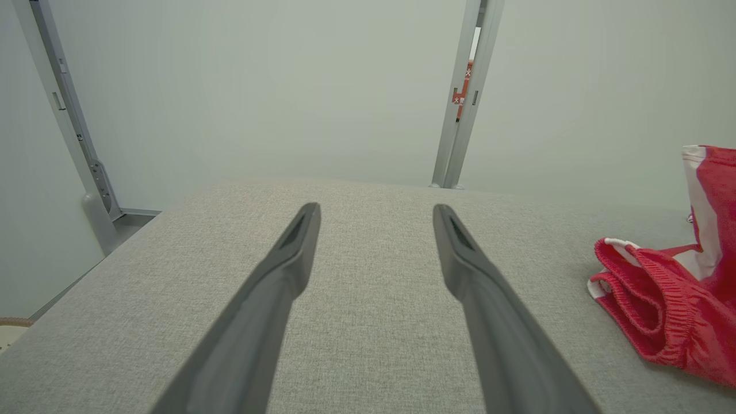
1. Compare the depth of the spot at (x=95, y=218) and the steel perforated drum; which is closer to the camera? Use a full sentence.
No steel perforated drum in view, so I can't say.
2. What distance separates the garment from the camera? I need it in cm. Tell me briefly.
20.5 cm, roughly.
